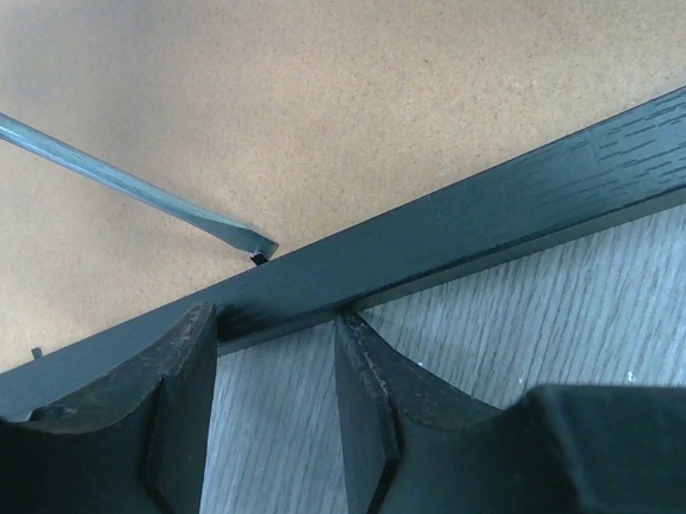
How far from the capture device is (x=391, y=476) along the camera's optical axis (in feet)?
0.236

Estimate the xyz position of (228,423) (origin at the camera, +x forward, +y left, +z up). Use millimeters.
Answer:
(174, 40, -58)

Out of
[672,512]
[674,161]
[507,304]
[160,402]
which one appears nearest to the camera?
[672,512]

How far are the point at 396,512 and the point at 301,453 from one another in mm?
98

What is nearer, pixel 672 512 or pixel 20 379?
pixel 672 512

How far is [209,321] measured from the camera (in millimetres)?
127

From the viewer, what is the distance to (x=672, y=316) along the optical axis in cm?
12.4

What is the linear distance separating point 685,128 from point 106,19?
19.0cm

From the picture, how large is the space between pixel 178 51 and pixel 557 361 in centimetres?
15.0

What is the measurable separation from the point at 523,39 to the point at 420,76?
24 millimetres

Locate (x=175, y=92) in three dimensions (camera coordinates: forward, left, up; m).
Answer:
(0.169, 0.057, 0.056)

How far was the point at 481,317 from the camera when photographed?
14.1cm

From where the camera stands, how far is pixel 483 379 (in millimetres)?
140

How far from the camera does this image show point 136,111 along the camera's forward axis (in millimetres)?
177

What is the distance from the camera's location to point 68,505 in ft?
0.162

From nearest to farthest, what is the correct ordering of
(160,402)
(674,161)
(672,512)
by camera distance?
(672,512), (160,402), (674,161)

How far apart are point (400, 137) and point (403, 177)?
10 mm

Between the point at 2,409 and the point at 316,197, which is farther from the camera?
the point at 2,409

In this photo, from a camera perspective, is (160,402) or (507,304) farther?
(507,304)

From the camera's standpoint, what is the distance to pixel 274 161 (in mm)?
150

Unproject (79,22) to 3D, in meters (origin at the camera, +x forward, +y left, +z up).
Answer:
(0.197, 0.107, 0.096)

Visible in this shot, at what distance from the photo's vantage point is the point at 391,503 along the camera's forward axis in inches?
2.85

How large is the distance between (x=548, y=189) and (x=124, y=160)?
5.46 inches
